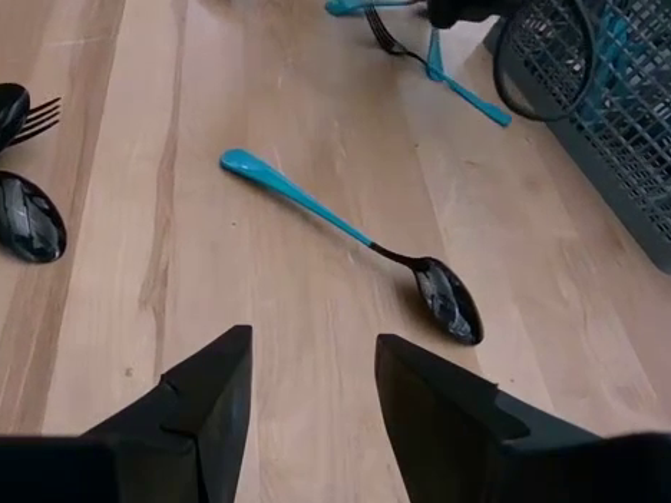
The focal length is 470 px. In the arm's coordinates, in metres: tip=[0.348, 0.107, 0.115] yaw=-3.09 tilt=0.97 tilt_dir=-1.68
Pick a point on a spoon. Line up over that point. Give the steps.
Spoon: pixel (446, 297)
Where the gripper would land: (231, 449)
Offset right in the picture: about 0.125 m
Offset up in the picture: about 0.092 m
Picture right, in the arm's axes = (cos(yaw), sin(yaw)) = (cos(-3.09), sin(-3.09)) = (-0.999, -0.052)
Picture up, in the arm's axes = (-sin(yaw), cos(yaw)) = (0.052, -0.999)
Move = offset right * picture right + offset up * picture up = 0.125 * (-0.999, -0.052) + 0.092 * (0.052, -0.999) = (-0.120, -0.098) m
New position = tip + move = (0.348, 0.107) + (-0.120, -0.098) = (0.228, 0.009) m
Distance to move = sqrt((-0.120)^2 + (-0.098)^2) = 0.155 m
Lined up already (within 0.02 m)? 0.155 >= 0.02, so no
